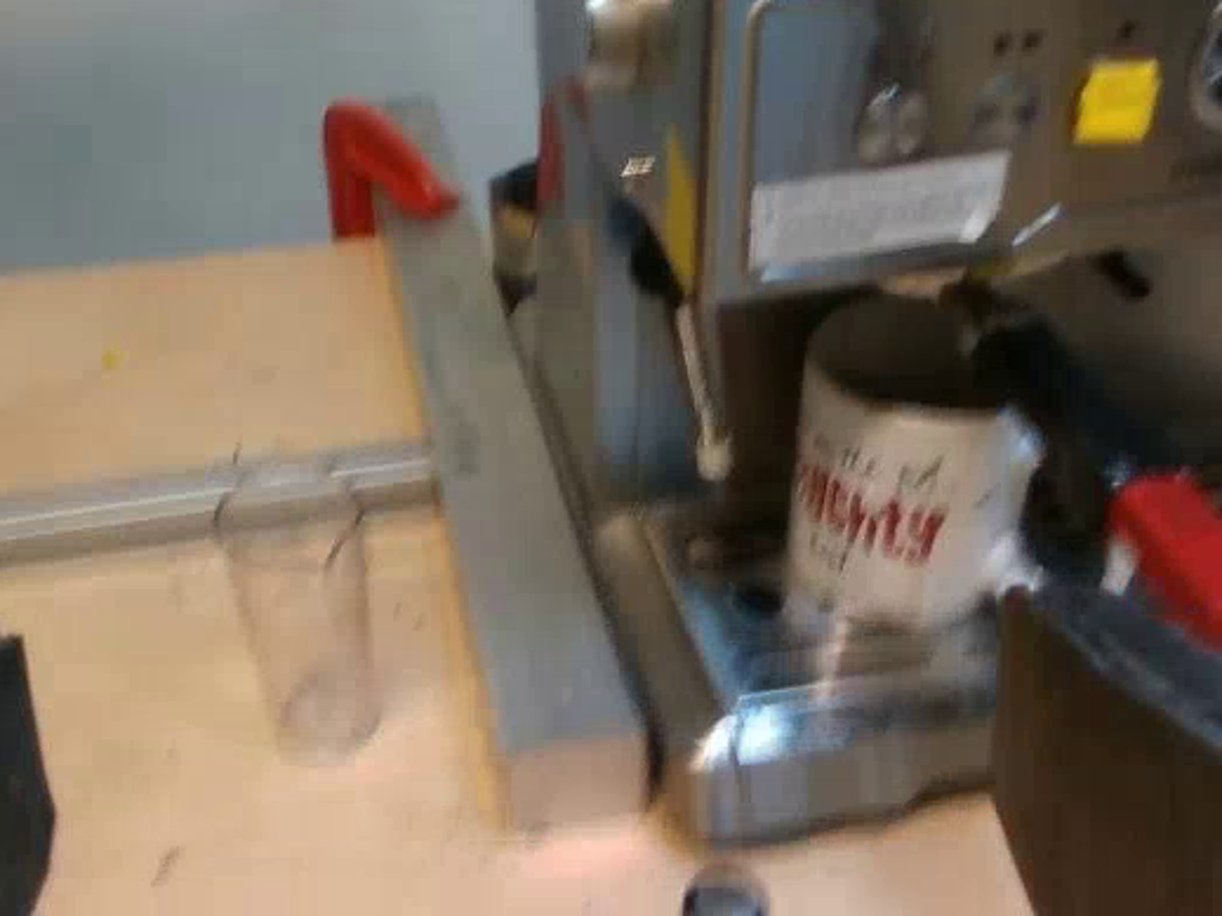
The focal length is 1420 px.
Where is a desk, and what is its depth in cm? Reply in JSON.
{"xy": [71, 375], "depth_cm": 75.1}
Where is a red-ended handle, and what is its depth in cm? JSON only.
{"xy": [1164, 542], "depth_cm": 34.8}
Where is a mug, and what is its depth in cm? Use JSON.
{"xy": [881, 493], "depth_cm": 48.2}
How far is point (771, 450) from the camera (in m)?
0.564
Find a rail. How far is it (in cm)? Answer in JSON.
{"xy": [71, 516], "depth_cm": 63.5}
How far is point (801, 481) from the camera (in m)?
0.516
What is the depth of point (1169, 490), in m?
0.362
